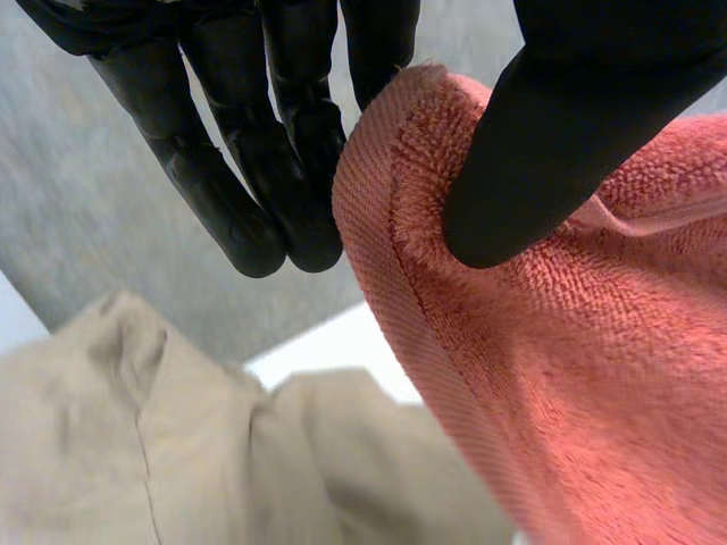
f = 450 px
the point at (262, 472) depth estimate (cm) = 24.9
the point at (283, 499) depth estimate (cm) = 24.1
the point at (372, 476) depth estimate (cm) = 30.9
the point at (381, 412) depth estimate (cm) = 35.7
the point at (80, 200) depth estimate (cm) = 55.3
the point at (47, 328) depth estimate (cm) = 58.8
